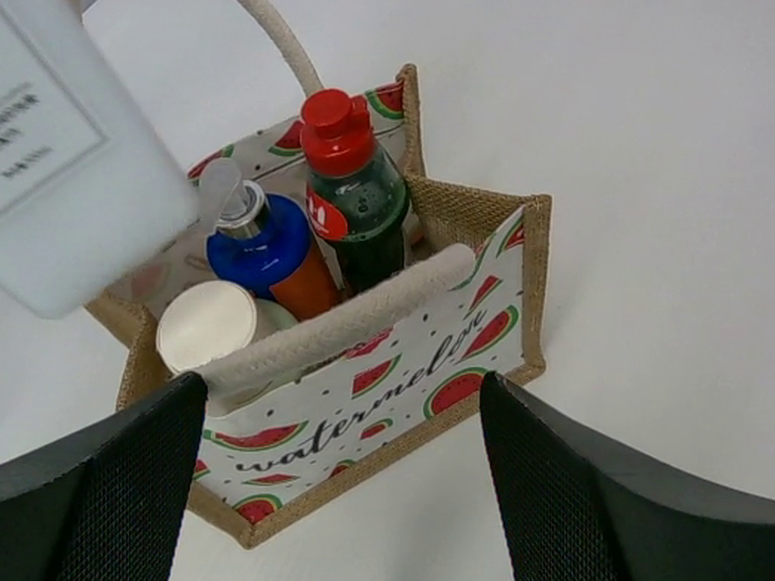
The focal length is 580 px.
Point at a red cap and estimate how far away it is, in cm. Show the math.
Position in the image: (336, 121)
Edge pixels: (338, 89), (338, 176)
Span in the image = 176 - 89 = 87 px
Physical span ≈ 3.4 cm
Depth = focal length × physical span / span in the image = 580 × 3.4 / 87 = 22.7 cm
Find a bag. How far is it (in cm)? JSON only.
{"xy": [409, 349], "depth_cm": 26.2}
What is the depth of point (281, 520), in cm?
34.5
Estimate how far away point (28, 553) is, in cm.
7.0
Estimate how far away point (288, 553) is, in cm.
34.2
